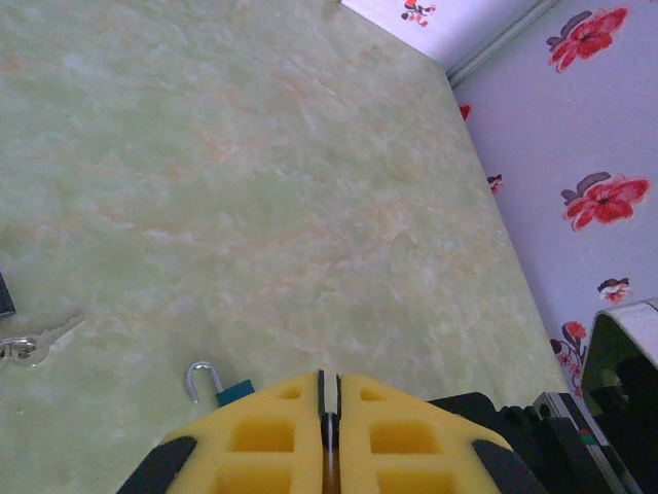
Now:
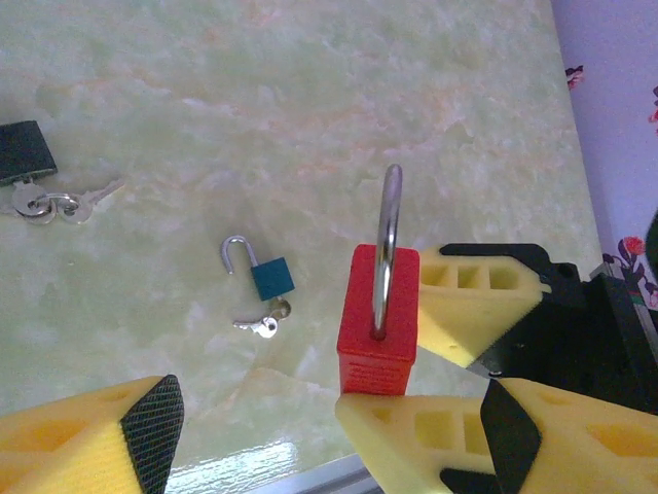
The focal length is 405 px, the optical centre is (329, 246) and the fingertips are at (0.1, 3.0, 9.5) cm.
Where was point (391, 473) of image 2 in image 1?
out of view
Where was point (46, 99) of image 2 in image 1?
[10, 242]
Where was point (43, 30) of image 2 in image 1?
[12, 177]
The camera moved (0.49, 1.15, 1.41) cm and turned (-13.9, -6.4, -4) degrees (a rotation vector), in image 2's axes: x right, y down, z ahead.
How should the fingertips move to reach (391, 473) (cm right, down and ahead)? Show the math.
Match in image 1: out of view, so can't triangulate
Depth by eye ≈ 11.5 cm
Right of the camera = (x − centre x) × depth ÷ focal length = (391 − 329) × 11.5 ÷ 405 = 1.8 cm
Down from the camera = (y − centre y) × depth ÷ focal length = (473 − 246) × 11.5 ÷ 405 = 6.4 cm
From the fingertips = (right, down, depth) − fingertips = (1.8, 6.4, 11.5) − (0.1, 3.0, 9.5) = (1.7, 3.4, 2.0) cm
Between the fingers? no
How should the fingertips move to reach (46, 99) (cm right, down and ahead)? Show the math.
Match in image 1: (10, 242)
Lens distortion: small
With the camera's turn undone = (10, 242) rotated by (13.9, 6.4, 4) degrees = (72, 126)
Parallax in y = 126 − 99 = 27 px
Pixels from centre = 126 − 246 = -120 px
Depth = (focal length × move down − pixels from centre × move ahead) ÷ parallax = (405 × 1.15 − (-120) × 1.41) ÷ 27 = (465.75 − (-169.2)) ÷ 27 = 634.95 ÷ 27 = 23.5 cm
Right of the camera ≈ -16.6 cm
Down from the camera ≈ -8.7 cm
From the fingertips = (right, down, depth) − fingertips = (-16.6, -8.7, 23.5) − (0.1, 3.0, 9.5) = (-16.7, -11.7, 14.0) cm
Between the fingers? no
